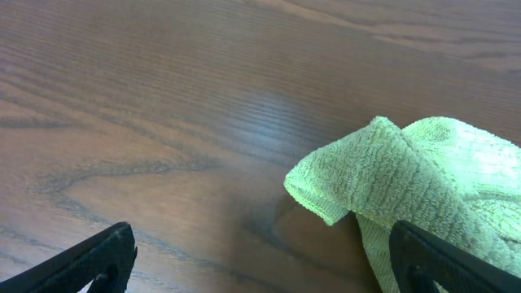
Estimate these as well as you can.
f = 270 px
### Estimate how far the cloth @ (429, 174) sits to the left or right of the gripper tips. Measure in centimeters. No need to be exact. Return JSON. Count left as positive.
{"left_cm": -8}

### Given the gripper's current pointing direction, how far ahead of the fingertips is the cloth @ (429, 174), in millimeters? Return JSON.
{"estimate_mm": 35}

